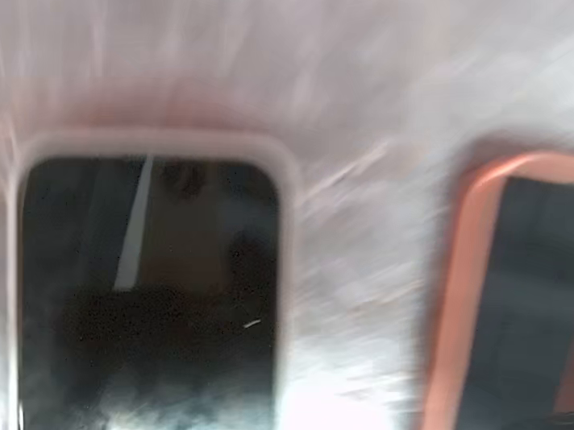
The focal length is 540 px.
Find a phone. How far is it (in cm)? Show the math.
Pixel: (150, 222)
Edges: (16, 421), (274, 421)
Span in pixels = 274 - 16 = 258 px
Actual span ~ 7.2 cm
Depth = focal length * actual span / span in pixels = 540 * 7.2 / 258 = 15.1 cm
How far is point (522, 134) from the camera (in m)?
0.157
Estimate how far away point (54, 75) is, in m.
0.147
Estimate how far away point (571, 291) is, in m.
0.155
